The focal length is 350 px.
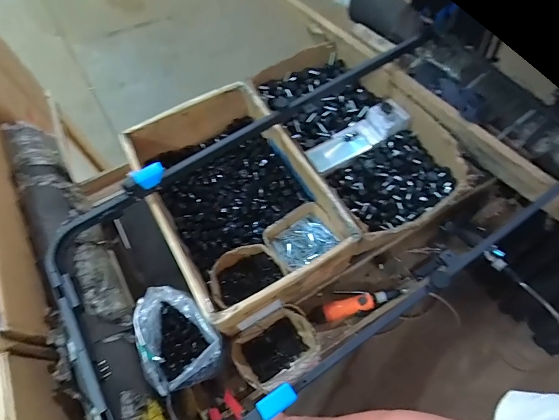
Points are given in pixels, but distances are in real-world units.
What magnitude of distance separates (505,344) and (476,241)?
0.719 metres

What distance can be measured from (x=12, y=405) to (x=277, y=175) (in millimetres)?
674

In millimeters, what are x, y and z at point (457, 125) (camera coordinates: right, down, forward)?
(421, -199, 829)

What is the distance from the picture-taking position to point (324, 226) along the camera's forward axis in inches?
33.74

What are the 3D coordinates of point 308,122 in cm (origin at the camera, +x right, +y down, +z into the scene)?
(8.4, -25.0, 101.0)

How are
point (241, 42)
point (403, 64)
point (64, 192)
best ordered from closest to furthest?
point (64, 192)
point (403, 64)
point (241, 42)

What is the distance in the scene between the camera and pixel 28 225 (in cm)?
75.9

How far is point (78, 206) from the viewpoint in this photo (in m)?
0.753

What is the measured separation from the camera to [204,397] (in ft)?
2.513

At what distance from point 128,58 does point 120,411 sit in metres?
2.028

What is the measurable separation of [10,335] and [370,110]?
930 millimetres

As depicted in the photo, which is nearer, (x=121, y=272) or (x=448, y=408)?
(x=121, y=272)

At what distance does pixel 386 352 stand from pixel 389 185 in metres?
0.836

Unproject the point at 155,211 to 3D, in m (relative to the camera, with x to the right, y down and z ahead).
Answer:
(-0.263, 0.003, 0.740)

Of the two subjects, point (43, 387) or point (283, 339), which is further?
point (283, 339)

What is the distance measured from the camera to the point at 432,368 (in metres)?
1.283

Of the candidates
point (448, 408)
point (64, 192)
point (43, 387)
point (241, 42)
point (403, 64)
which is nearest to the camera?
point (43, 387)

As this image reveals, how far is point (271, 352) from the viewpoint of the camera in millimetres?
785

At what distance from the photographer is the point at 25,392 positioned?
0.564m

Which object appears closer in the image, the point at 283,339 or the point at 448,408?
the point at 283,339

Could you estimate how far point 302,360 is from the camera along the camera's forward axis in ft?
2.232

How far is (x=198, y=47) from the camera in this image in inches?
74.84

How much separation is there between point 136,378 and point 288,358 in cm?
31.0
